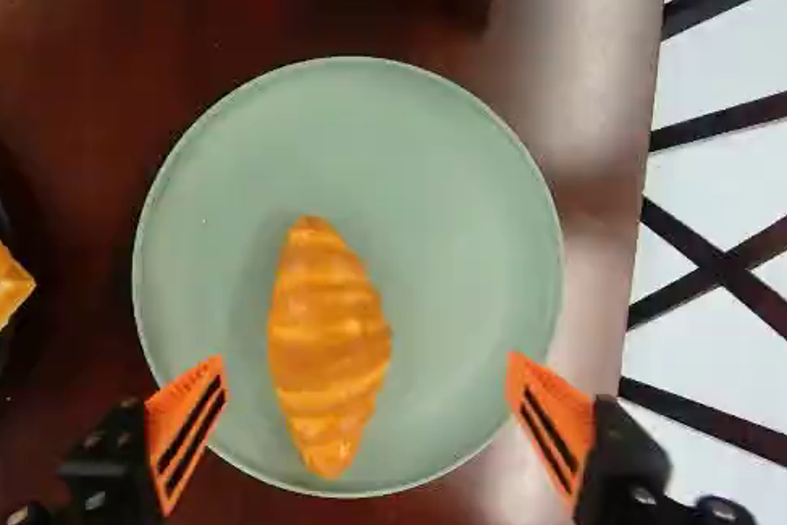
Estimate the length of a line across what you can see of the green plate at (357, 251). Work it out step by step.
Real span ≈ 25.4 cm
Endpoints: (232, 464), (457, 84)
Apparent span = √((457 - 232)² + (464 - 84)²) = 442 px
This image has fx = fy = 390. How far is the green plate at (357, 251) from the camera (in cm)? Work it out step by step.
Distance from the camera = focal length × real span / apparent span = 390 × 25.4 / 442 = 22.4 cm
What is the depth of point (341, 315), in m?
0.195
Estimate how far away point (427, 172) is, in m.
0.236
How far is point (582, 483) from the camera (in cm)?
12.1
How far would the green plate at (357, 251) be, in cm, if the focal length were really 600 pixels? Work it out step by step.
Distance from the camera = focal length × real span / apparent span = 600 × 25.4 / 442 = 34.5 cm
